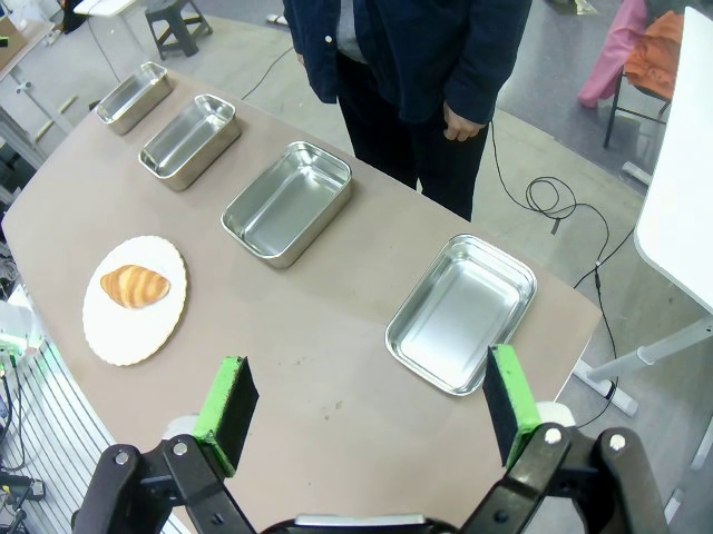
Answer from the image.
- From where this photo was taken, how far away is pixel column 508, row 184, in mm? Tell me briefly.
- The depth of pixel column 508, row 184 is 1608 mm.
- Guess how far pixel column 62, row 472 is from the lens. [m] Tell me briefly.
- From the viewpoint of this photo, pixel column 62, row 472 is 0.638 m away.
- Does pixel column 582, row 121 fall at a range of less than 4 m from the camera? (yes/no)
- Yes
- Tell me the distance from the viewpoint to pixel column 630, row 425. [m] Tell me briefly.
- In this image, the depth of pixel column 630, row 425 is roughly 1.126 m.
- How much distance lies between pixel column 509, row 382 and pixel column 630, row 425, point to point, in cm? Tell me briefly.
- Pixel column 509, row 382 and pixel column 630, row 425 sit about 146.0 cm from each other.
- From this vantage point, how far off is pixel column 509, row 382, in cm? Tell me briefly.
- Looking through the camera, pixel column 509, row 382 is about 10.8 cm away.
